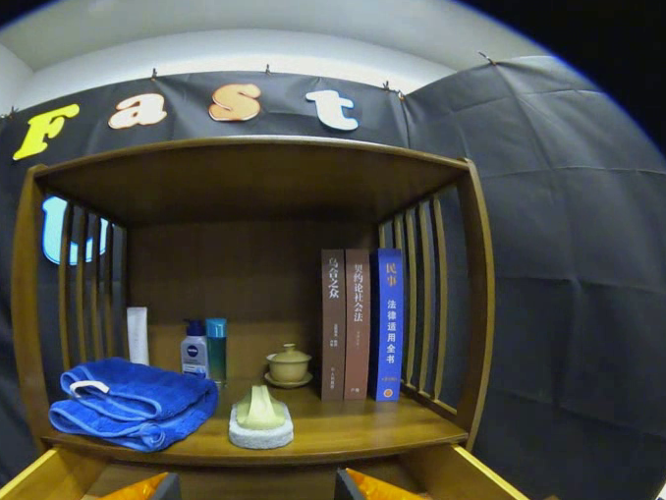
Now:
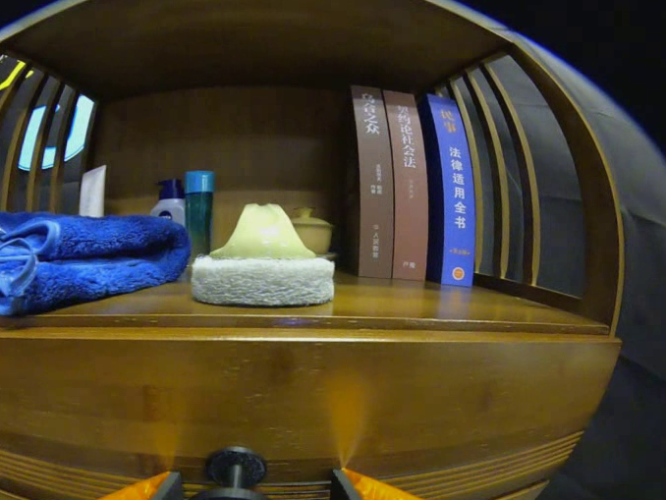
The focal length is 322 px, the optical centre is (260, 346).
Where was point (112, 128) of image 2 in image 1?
[141, 257]
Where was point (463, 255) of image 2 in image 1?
[391, 381]
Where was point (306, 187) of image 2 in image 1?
[293, 315]
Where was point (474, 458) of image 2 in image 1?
out of view
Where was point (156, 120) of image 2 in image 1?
[177, 259]
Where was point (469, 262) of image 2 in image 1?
[395, 384]
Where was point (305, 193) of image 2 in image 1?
[291, 323]
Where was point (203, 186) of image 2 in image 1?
[220, 333]
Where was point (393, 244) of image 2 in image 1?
[344, 378]
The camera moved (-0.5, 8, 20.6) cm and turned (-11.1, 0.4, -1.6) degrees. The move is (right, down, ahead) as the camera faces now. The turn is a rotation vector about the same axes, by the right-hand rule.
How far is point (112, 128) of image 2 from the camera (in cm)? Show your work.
Same point in image 1: (141, 257)
Lens distortion: too large to triangulate
Depth ≈ 35.5 cm
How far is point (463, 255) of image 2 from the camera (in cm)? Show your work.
Same point in image 1: (391, 381)
Lens distortion: too large to triangulate
Depth ≈ 27.0 cm
